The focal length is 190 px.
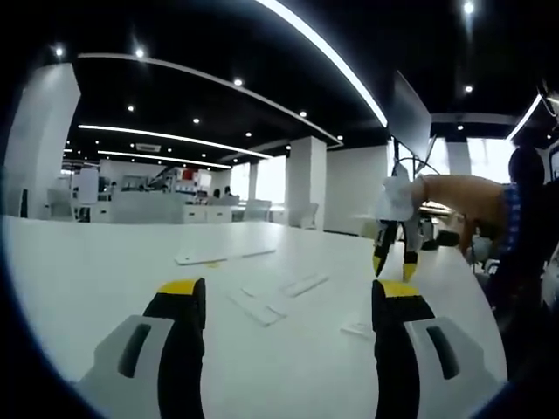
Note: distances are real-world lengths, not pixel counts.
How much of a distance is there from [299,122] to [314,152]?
0.978 m

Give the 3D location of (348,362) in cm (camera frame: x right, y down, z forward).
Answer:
(6.5, 16.3, 13.6)

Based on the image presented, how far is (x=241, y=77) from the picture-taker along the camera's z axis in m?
2.443

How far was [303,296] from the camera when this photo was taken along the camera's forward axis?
1.005 ft

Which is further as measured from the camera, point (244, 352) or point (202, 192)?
point (202, 192)

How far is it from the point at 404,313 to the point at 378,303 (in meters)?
0.018

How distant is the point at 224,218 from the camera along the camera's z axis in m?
2.944

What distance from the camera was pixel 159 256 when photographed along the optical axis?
437 mm

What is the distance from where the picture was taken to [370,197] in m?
4.744

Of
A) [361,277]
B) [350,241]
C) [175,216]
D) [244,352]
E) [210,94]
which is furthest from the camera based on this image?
[210,94]

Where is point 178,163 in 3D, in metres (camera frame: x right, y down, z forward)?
(-3.766, -1.563, 5.544)

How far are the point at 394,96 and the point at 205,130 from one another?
15.490 feet

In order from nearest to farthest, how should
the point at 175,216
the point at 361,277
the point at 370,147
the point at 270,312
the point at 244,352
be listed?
the point at 244,352
the point at 270,312
the point at 361,277
the point at 175,216
the point at 370,147

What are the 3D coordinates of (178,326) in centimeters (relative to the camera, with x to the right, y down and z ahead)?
(-4.8, 5.3, 5.9)

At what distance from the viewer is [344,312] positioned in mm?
242

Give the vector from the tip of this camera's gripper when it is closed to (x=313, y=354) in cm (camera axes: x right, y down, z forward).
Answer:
(3.2, 11.0, 3.1)

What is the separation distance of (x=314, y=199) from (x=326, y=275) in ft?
14.731

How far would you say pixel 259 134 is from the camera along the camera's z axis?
15.734 ft

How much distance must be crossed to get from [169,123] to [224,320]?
4.944 m

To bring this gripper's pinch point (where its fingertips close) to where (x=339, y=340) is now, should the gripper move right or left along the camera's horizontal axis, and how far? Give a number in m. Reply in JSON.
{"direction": "right", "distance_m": 0.067}

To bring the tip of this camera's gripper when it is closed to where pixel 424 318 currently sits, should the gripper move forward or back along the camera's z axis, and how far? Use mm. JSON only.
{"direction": "back", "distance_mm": 69}

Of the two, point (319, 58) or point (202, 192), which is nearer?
point (319, 58)

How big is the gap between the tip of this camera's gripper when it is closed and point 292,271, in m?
0.325

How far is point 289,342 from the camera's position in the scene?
0.179 meters

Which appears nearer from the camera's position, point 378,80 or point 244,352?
point 244,352

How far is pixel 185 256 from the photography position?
473 mm

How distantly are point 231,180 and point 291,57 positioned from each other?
15.309 ft
